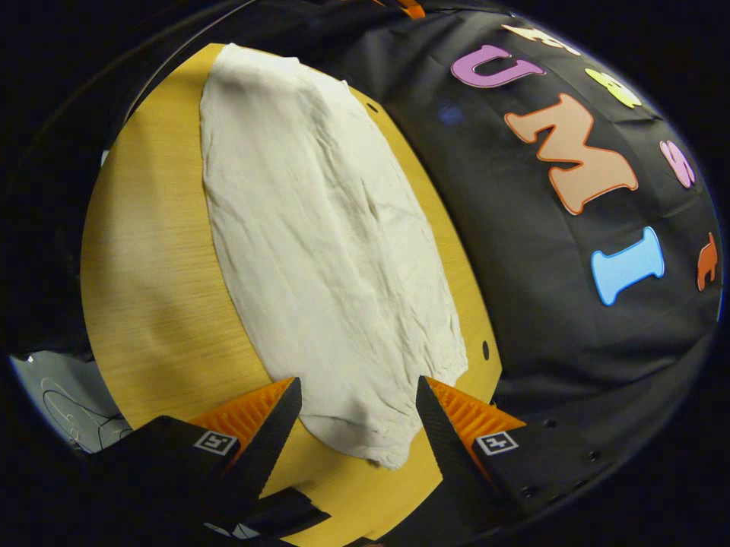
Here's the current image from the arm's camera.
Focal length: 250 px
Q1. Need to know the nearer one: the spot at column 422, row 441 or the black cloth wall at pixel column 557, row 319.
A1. the spot at column 422, row 441

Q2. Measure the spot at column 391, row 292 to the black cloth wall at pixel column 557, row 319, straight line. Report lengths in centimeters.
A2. 61.0 centimeters

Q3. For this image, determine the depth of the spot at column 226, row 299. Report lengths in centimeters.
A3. 15.5 centimeters

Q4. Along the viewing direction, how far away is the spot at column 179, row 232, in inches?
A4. 5.5 inches

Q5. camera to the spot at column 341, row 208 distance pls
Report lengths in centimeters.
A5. 28.0 centimeters

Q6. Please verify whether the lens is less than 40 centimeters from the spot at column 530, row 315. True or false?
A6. false

